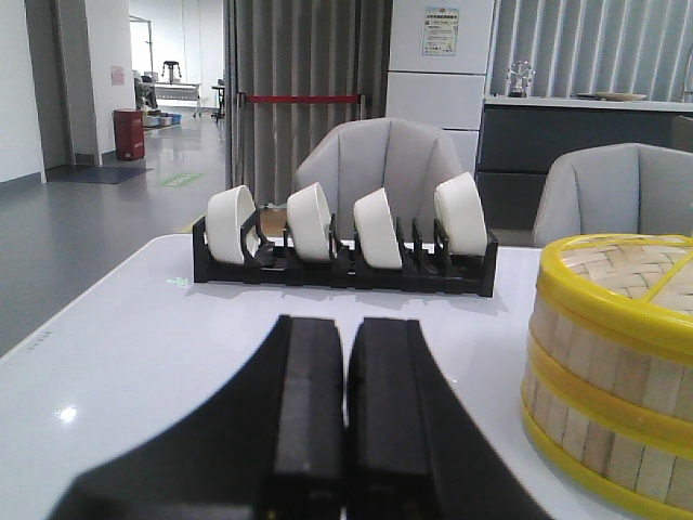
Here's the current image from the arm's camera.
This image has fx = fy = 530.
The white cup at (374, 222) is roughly 44 millimetres across.
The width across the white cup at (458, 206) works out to 55 millimetres.
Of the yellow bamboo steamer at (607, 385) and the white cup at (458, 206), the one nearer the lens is the yellow bamboo steamer.
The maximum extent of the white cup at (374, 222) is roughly 98 millimetres.
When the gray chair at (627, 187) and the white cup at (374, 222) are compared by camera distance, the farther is the gray chair.
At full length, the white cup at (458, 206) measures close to 104 millimetres.
